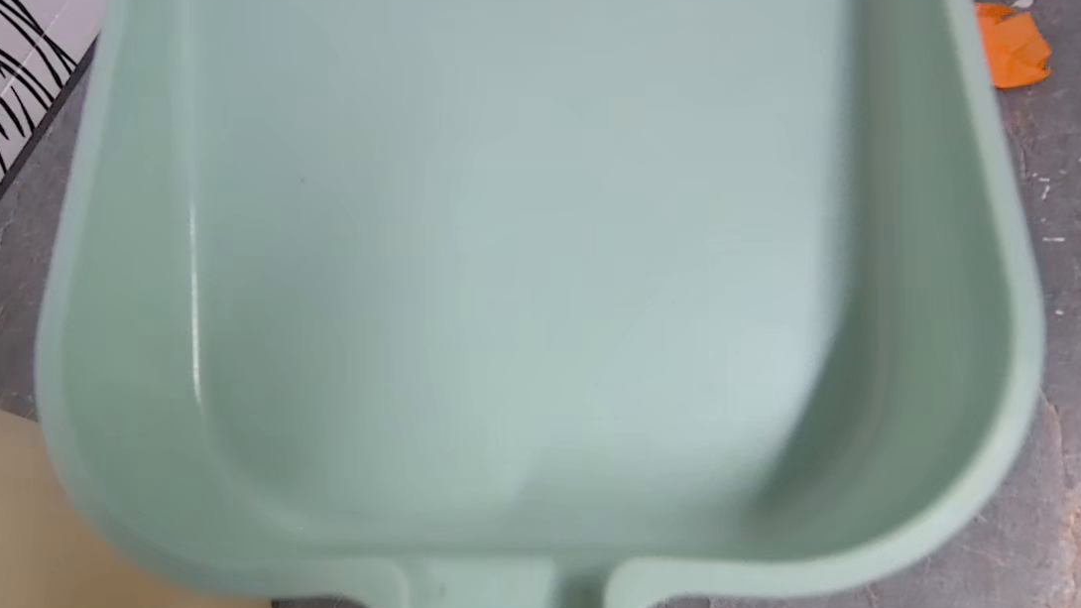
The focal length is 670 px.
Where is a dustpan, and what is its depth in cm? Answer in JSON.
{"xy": [524, 211], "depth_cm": 12.2}
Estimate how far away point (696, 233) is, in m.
0.119
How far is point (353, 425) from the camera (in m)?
0.119
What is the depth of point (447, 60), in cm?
12.7
